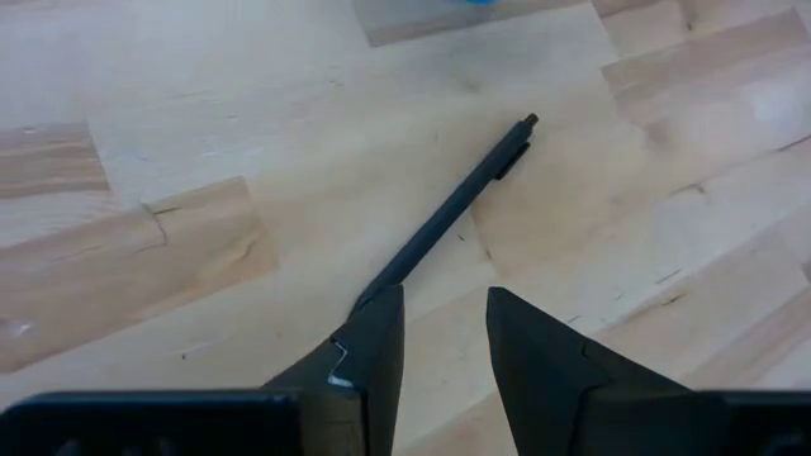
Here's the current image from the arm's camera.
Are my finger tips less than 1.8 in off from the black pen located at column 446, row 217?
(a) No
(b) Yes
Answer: a
